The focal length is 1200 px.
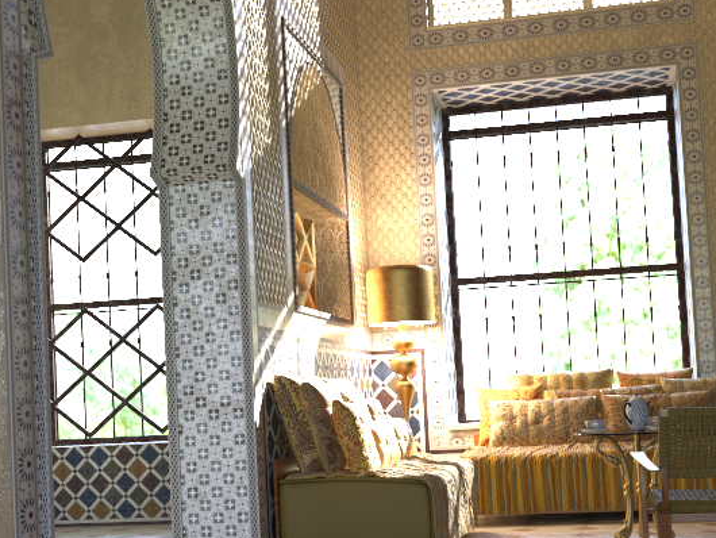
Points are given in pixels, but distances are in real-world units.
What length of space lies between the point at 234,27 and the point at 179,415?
302cm

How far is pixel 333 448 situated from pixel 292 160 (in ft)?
9.21

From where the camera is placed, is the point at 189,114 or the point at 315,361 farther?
the point at 315,361

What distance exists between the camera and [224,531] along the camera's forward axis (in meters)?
9.05

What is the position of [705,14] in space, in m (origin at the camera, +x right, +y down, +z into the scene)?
(3.92, -2.86, 13.66)

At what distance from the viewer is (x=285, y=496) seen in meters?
9.37

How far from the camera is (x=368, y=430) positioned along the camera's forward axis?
31.9ft

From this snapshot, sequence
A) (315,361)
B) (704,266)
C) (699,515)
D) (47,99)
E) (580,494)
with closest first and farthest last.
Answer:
(699,515) < (315,361) < (580,494) < (704,266) < (47,99)

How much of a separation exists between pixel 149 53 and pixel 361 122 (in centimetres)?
286

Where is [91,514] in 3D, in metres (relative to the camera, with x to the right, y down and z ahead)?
(-3.28, 3.01, 14.56)

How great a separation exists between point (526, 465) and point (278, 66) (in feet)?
15.6

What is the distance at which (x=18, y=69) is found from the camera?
5.82 metres

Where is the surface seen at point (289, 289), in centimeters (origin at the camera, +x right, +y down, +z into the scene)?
(-60, 19, 1051)

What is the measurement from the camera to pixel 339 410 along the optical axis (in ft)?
31.0

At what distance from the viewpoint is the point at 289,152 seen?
10.8 metres

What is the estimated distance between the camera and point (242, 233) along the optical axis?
9234 millimetres

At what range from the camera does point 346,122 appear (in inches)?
532

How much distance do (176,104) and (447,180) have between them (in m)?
6.15

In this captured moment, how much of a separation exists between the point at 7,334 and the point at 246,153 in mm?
4265

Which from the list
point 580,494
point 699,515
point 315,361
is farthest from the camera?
point 580,494

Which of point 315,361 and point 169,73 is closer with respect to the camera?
point 169,73

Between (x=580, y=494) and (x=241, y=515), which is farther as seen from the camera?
(x=580, y=494)

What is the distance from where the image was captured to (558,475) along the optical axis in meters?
12.1
